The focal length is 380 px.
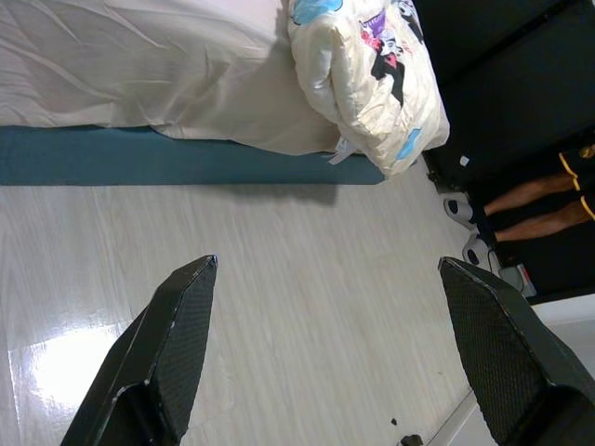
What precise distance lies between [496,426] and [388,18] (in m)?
0.973

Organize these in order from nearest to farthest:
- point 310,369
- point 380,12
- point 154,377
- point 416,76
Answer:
point 154,377, point 380,12, point 416,76, point 310,369

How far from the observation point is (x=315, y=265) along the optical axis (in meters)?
1.149

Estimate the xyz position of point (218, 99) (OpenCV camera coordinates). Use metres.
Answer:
(-0.140, -0.205, 0.614)

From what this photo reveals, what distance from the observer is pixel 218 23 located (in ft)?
1.612

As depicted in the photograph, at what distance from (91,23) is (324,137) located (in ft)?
1.697

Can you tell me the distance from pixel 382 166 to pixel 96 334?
0.726 meters

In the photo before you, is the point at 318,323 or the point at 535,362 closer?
the point at 535,362

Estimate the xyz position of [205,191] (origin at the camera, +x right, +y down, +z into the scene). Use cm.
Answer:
(-24.7, -7.8, 95.1)

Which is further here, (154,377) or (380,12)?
(380,12)

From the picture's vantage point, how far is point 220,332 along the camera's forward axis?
2.799ft

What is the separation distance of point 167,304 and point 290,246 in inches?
40.29

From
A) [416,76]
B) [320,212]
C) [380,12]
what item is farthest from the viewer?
[320,212]

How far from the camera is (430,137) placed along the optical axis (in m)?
0.991

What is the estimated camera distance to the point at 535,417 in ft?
0.230

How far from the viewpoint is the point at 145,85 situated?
1.755 feet

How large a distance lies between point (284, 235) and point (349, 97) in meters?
0.539

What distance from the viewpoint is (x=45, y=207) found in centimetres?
69.4

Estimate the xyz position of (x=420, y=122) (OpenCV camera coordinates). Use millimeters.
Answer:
(294, -247, 908)

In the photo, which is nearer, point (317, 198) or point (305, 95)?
point (305, 95)

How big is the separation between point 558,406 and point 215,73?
0.576 metres

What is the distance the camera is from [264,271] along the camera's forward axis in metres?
1.004

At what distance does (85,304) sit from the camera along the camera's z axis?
68.9 centimetres
